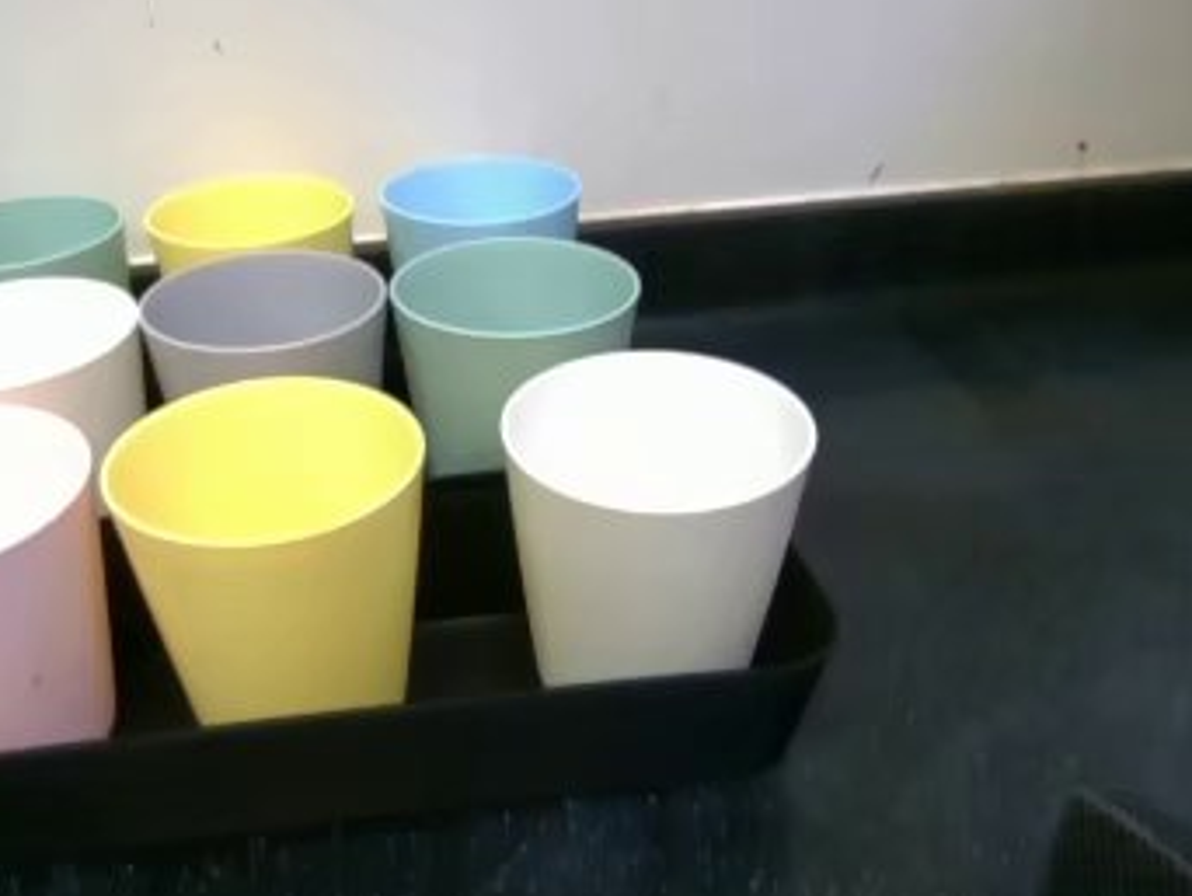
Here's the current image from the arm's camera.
The yellow cup seen at (x=266, y=472) and the black tray seen at (x=489, y=744) are 91 mm apart.
Measured across, the white cup seen at (x=660, y=441) comes to 63 mm.
The true width of the yellow cup seen at (x=266, y=472) is 64 mm.
